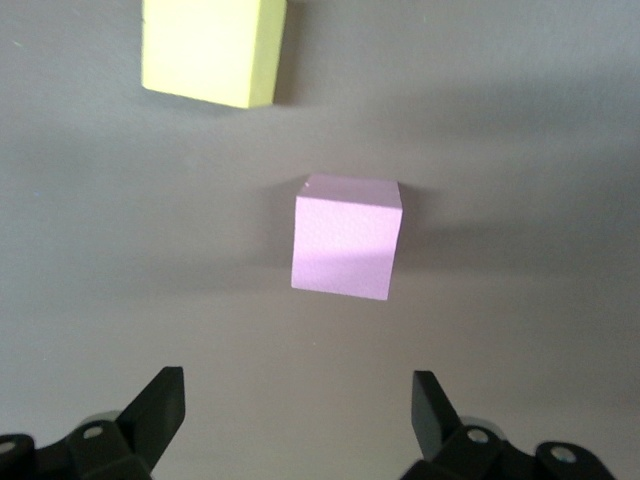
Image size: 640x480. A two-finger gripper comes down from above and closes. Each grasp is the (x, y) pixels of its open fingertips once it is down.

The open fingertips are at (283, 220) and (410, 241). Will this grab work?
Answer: Yes

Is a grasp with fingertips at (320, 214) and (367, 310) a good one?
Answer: No

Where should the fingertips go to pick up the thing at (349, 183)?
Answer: [[285, 224], [408, 238]]

